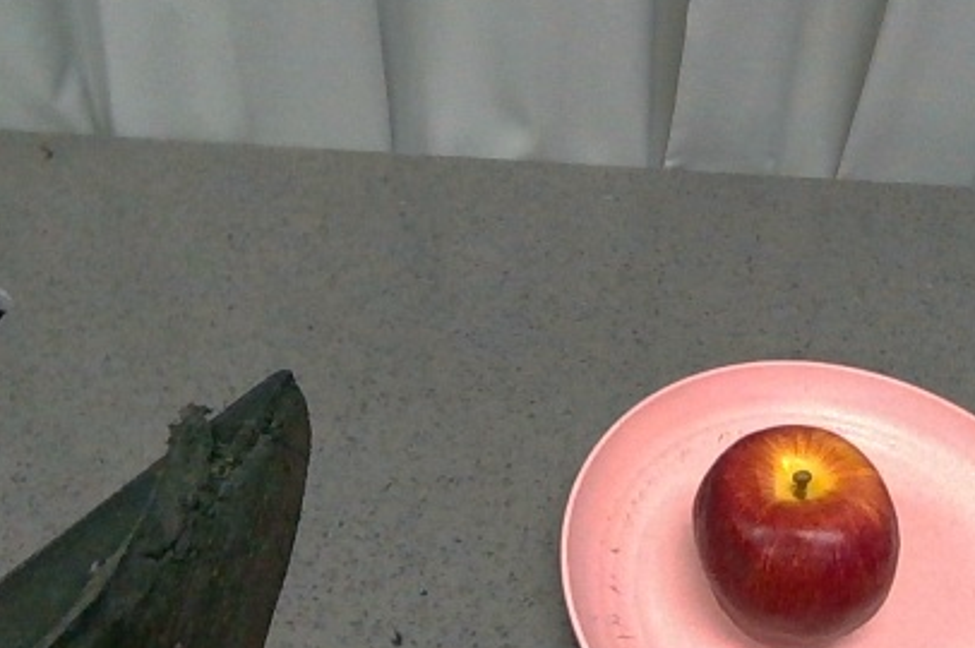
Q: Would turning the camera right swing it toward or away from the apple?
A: toward
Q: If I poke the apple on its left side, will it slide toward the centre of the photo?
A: no
